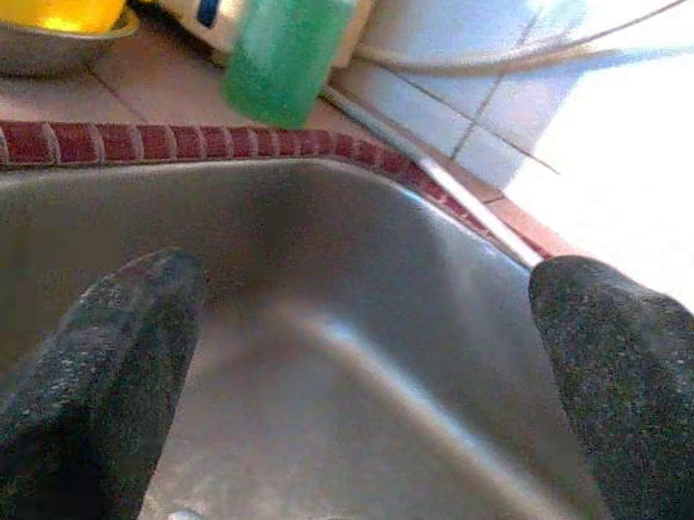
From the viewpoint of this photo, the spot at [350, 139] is 37.6 centimetres away.
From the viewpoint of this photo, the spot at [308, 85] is 31.9 centimetres away.
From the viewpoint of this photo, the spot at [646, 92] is 36.6 centimetres away.
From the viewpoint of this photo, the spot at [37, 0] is 21.7 centimetres away.
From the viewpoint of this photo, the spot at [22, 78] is 22.9 centimetres away.
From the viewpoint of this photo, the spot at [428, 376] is 39.6 centimetres away.
